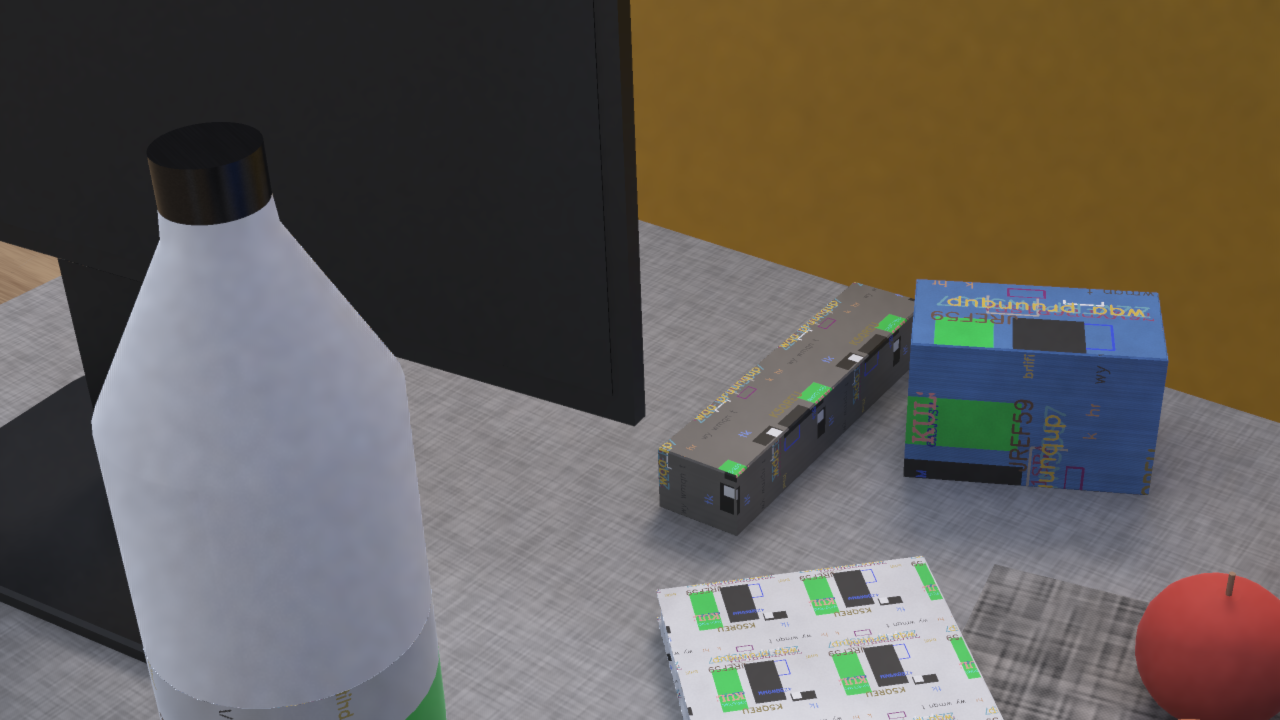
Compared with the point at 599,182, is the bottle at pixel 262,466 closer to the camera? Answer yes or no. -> yes
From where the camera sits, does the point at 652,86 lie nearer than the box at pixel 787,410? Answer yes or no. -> no
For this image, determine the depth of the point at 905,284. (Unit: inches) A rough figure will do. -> Somewhere near 52 in.
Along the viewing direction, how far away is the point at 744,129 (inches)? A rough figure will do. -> Looks like 53 in.
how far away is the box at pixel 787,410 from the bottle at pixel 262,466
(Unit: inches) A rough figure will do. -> Close to 16 in.
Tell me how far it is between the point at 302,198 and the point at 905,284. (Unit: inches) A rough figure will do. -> Approximately 28 in.
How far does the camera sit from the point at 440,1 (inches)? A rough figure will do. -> The depth is 23 in.
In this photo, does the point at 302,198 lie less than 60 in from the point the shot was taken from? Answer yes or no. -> yes
